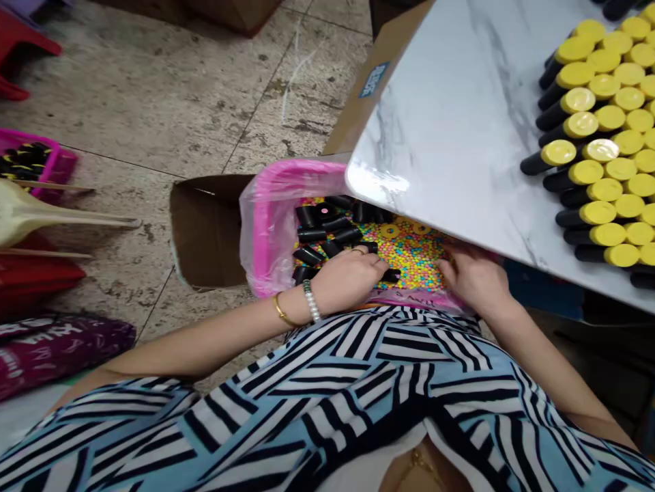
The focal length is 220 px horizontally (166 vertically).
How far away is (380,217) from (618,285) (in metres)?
0.342

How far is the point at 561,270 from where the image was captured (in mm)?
205

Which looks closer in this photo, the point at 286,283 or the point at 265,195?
the point at 265,195

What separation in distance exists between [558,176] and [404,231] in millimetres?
231

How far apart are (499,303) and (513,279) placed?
321 millimetres

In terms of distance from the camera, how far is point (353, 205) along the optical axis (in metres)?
0.351

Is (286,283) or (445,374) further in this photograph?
(286,283)

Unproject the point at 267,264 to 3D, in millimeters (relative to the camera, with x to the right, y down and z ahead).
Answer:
(-73, 32, 324)

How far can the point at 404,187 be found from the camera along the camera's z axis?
0.791 ft

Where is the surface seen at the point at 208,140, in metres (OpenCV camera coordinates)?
(-0.477, -0.591, 1.101)

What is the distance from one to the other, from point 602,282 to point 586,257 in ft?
0.169

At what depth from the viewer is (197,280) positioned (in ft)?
2.486

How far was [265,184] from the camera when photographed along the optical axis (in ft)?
0.966

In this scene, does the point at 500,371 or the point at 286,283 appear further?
the point at 286,283

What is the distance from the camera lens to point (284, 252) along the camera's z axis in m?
0.331

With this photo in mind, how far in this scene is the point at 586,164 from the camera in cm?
16.0

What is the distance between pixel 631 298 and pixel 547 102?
336 millimetres

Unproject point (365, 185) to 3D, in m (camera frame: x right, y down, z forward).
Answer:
(0.044, -0.092, 0.250)

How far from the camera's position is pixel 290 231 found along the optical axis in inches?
13.33

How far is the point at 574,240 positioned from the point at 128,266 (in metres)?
1.574

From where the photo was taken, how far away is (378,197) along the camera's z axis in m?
0.248
